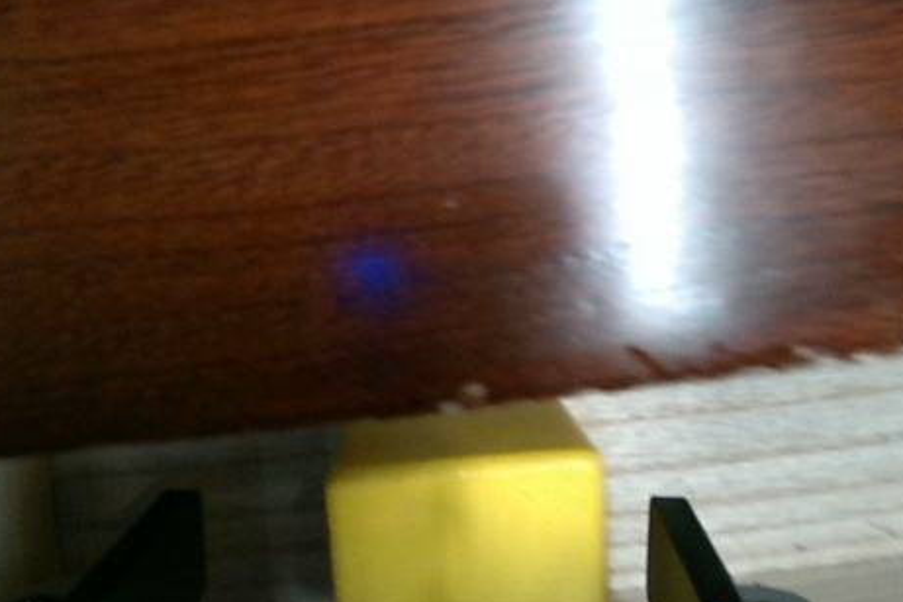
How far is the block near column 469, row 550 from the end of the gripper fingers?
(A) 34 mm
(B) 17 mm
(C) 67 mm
A
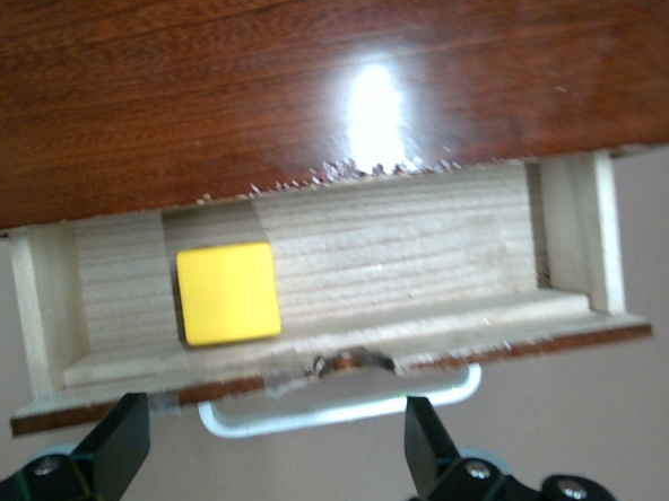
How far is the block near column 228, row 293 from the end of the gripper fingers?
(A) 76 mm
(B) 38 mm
A
